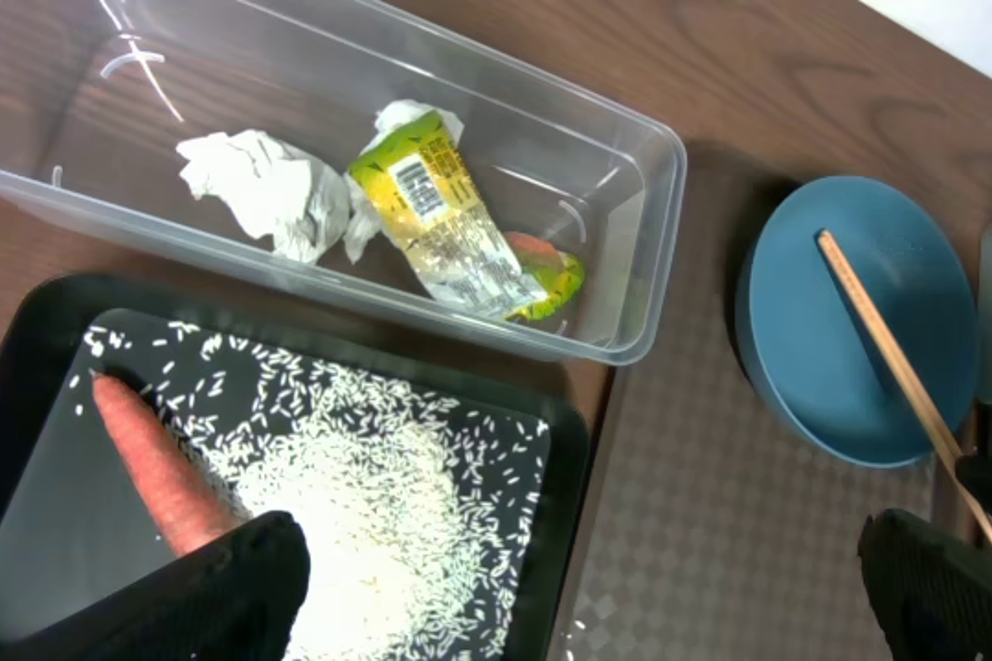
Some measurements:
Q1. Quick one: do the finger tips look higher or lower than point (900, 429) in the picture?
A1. lower

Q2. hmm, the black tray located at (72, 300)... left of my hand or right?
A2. left

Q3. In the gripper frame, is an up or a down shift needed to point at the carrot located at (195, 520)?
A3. down

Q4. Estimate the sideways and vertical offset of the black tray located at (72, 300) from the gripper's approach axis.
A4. left by 25.3 centimeters and down by 4.3 centimeters

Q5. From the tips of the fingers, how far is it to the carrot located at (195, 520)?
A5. roughly 26.7 centimeters

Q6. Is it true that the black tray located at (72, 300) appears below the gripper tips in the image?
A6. no

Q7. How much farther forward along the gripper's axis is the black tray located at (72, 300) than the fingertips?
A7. roughly 19.9 centimeters

